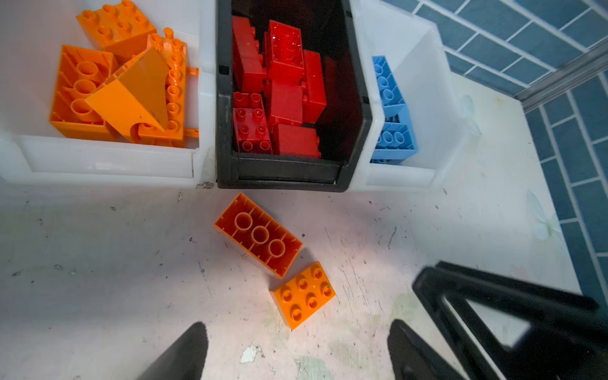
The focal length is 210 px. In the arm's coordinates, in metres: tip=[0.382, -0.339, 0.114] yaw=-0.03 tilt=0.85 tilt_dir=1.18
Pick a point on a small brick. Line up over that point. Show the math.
Small brick: pixel (302, 294)
Spot straight below the gripper: (254, 301)
Offset right in the picture ≈ 0.036 m
Offset up in the picture ≈ 0.005 m
Picture right, in the arm's axes = (cos(yaw), sin(yaw)) = (cos(-0.03), sin(-0.03)) = (1.000, -0.030)
Picture up, in the arm's axes = (-sin(yaw), cos(yaw)) = (0.030, 1.000)
Move = offset right * picture right + offset up * picture up = 0.036 * (1.000, -0.030) + 0.005 * (0.030, 1.000) = (0.036, 0.004) m
Target = tip + move = (0.382, -0.339) + (0.036, 0.004) = (0.418, -0.335) m
Length of the move = sqrt(0.036^2 + 0.004^2) = 0.036 m
Already lined up (within 0.02 m)? 0.036 >= 0.02, so no
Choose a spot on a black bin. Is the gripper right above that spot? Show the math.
Black bin: pixel (286, 171)
Spot straight below the gripper: (254, 301)
Offset right in the picture ≈ 0.014 m
Offset up in the picture ≈ 0.099 m
Picture right, in the arm's axes = (cos(yaw), sin(yaw)) = (cos(-0.03), sin(-0.03)) = (1.000, -0.030)
Picture up, in the arm's axes = (-sin(yaw), cos(yaw)) = (0.030, 1.000)
Move = offset right * picture right + offset up * picture up = 0.014 * (1.000, -0.030) + 0.099 * (0.030, 1.000) = (0.017, 0.099) m
Target = tip + move = (0.382, -0.339) + (0.017, 0.099) = (0.399, -0.240) m
Length of the move = sqrt(0.017^2 + 0.099^2) = 0.100 m
Lined up (within 0.02 m)? 0.100 >= 0.02, so no
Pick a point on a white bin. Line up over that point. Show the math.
White bin: pixel (108, 161)
Spot straight below the gripper: (254, 301)
Offset right in the picture ≈ -0.108 m
Offset up in the picture ≈ 0.088 m
Picture right, in the arm's axes = (cos(yaw), sin(yaw)) = (cos(-0.03), sin(-0.03)) = (1.000, -0.030)
Picture up, in the arm's axes = (-sin(yaw), cos(yaw)) = (0.030, 1.000)
Move = offset right * picture right + offset up * picture up = -0.108 * (1.000, -0.030) + 0.088 * (0.030, 1.000) = (-0.105, 0.091) m
Target = tip + move = (0.382, -0.339) + (-0.105, 0.091) = (0.277, -0.248) m
Length of the move = sqrt((-0.105)^2 + 0.091^2) = 0.139 m
Already lined up (within 0.02 m)? 0.139 >= 0.02, so no
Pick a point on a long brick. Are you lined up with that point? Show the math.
Long brick: pixel (258, 235)
Spot straight below the gripper: (254, 301)
Offset right in the picture ≈ -0.005 m
Offset up in the picture ≈ 0.048 m
Picture right, in the arm's axes = (cos(yaw), sin(yaw)) = (cos(-0.03), sin(-0.03)) = (1.000, -0.030)
Picture up, in the arm's axes = (-sin(yaw), cos(yaw)) = (0.030, 1.000)
Move = offset right * picture right + offset up * picture up = -0.005 * (1.000, -0.030) + 0.048 * (0.030, 1.000) = (-0.004, 0.048) m
Target = tip + move = (0.382, -0.339) + (-0.004, 0.048) = (0.378, -0.291) m
Length of the move = sqrt((-0.004)^2 + 0.048^2) = 0.048 m
Lined up (within 0.02 m)? 0.048 >= 0.02, so no
